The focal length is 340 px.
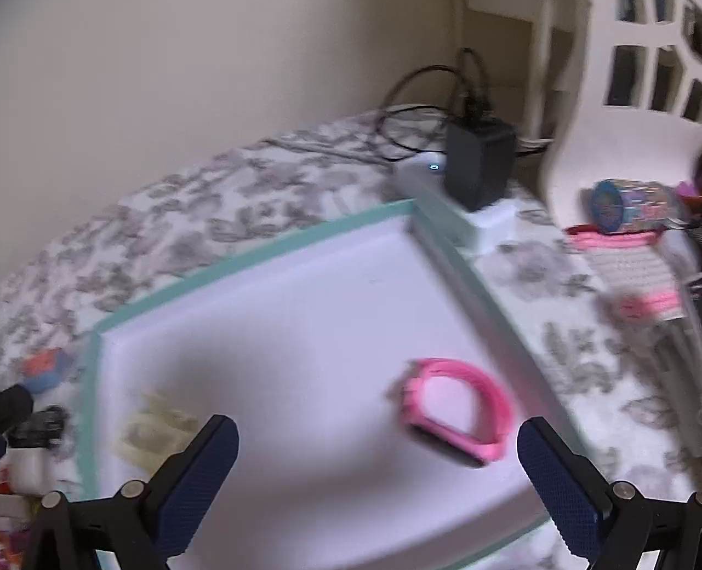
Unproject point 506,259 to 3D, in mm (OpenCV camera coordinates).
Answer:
(121, -22, 245)

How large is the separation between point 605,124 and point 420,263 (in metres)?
0.222

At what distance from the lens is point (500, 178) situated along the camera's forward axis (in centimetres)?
22.1

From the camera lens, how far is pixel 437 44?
0.433m

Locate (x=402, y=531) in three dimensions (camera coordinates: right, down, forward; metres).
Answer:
(0.025, 0.125, 0.137)

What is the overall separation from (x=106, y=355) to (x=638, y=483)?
0.409 m

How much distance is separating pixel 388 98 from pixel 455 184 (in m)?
0.338

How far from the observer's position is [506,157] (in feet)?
0.687

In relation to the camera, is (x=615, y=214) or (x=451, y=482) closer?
(x=451, y=482)

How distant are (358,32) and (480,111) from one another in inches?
13.82

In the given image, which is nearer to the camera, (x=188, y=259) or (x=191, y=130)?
(x=188, y=259)

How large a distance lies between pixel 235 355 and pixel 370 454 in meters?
0.116

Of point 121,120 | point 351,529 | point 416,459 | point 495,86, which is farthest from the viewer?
point 495,86

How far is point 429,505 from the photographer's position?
14.4 cm

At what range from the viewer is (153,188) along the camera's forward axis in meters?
0.434

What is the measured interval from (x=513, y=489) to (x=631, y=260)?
0.251 metres

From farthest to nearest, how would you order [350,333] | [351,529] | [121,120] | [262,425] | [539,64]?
1. [121,120]
2. [539,64]
3. [350,333]
4. [262,425]
5. [351,529]

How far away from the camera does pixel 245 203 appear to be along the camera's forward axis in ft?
1.124

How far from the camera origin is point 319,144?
408 millimetres

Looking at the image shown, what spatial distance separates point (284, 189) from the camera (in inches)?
13.68

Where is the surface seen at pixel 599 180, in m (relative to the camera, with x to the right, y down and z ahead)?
(0.258, -0.119, 0.274)

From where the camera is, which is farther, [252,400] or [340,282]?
[340,282]

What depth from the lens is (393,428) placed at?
0.576ft
